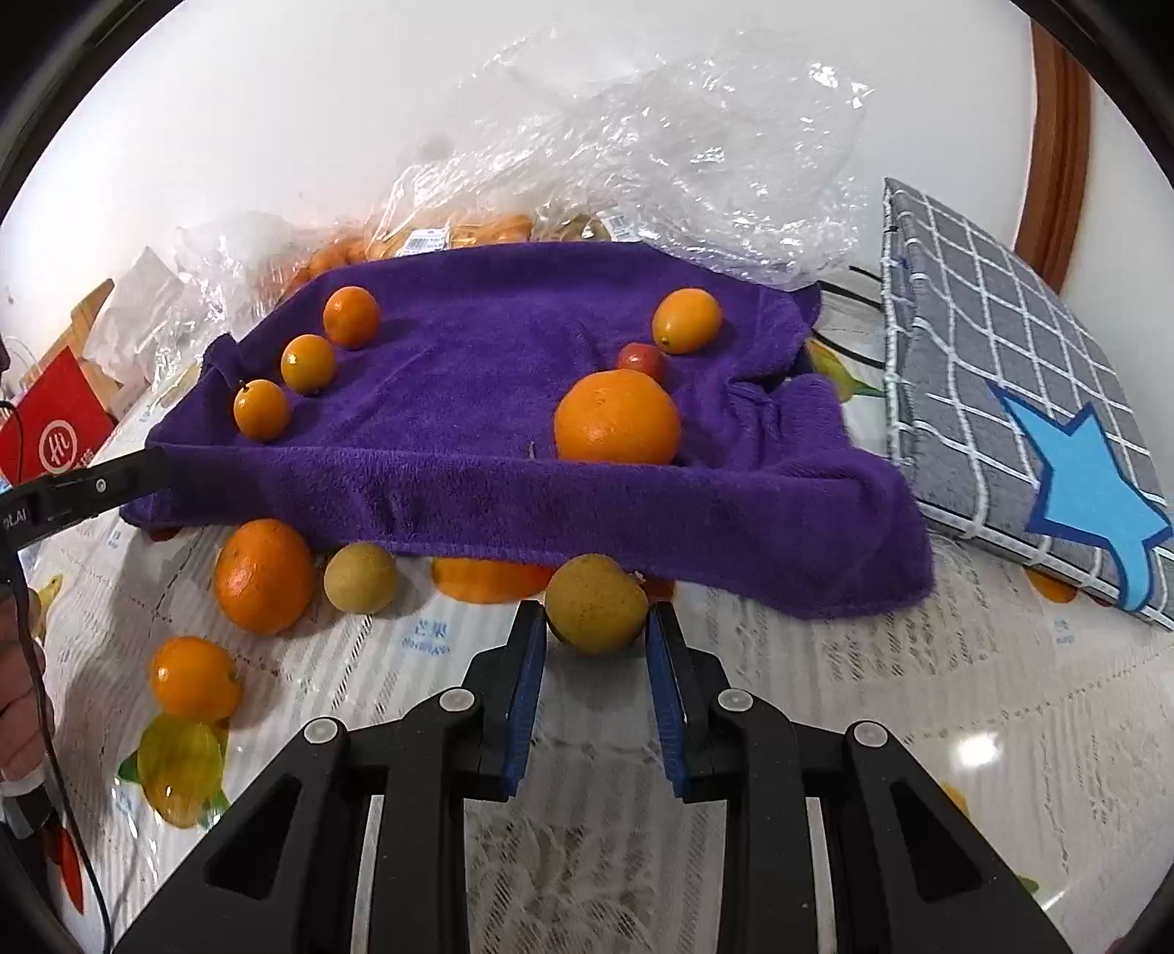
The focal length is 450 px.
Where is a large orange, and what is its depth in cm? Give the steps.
Pixel: (617, 415)
Endpoints: (555, 413), (678, 417)
Size in pixels = √((678 - 555)² + (417 - 413)²) = 123 px
True size ≈ 4.0 cm
Depth = focal length × true size / size in pixels = 450 × 4.0 / 123 = 14.6 cm
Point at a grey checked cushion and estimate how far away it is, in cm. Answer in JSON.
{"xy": [939, 356], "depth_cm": 18.5}
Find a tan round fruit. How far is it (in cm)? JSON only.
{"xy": [360, 581], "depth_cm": 12.5}
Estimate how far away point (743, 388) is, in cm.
18.6
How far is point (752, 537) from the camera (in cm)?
12.1
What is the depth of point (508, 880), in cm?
8.3
